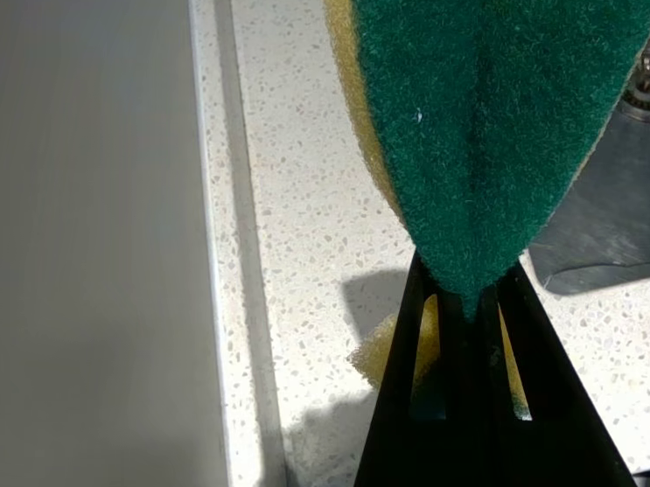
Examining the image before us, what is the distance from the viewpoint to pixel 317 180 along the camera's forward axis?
1.149 ft

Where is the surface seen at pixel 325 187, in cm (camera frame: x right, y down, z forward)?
(0.2, -3.4, 34.7)

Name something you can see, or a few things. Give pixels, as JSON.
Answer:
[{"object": "green sponge", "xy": [486, 103]}]

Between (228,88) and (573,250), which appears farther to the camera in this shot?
(573,250)

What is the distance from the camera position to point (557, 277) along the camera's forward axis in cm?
52.1

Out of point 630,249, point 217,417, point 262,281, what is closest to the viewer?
point 217,417

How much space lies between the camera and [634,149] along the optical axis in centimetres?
56.1

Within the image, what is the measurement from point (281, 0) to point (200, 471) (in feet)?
1.02

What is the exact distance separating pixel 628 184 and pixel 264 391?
1.485ft

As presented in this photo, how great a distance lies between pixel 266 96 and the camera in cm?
37.8

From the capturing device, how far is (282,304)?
0.32m

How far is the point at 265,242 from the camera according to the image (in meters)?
0.34

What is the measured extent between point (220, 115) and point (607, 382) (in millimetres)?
253

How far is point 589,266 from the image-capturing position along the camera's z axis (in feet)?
1.71

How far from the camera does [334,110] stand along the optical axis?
36.8 centimetres

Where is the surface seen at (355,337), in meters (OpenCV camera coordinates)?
(0.017, 0.051, 0.310)

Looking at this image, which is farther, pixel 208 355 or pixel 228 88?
pixel 228 88

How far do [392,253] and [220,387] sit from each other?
4.74 inches
